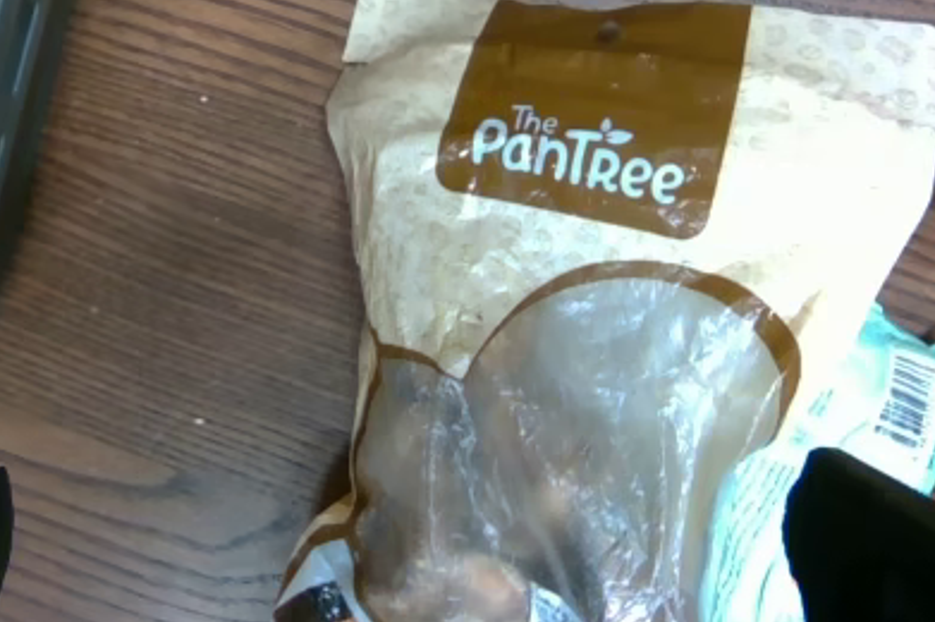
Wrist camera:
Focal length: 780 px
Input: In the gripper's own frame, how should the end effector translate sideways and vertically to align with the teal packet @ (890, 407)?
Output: right: 14.6 cm; down: 7.1 cm
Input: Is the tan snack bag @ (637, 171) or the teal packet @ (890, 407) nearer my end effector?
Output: the tan snack bag
